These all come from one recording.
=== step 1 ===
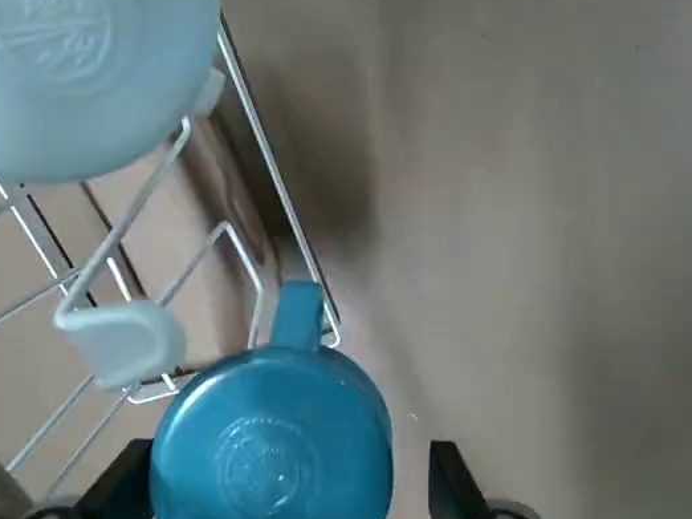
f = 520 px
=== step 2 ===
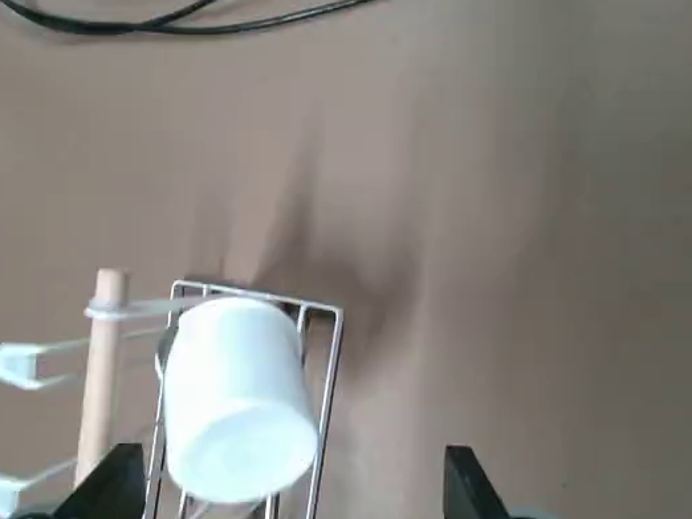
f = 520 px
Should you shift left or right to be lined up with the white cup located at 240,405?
left
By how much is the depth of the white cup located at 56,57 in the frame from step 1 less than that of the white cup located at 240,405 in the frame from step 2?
113 mm
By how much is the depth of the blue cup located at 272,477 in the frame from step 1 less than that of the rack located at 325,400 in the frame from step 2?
240 mm
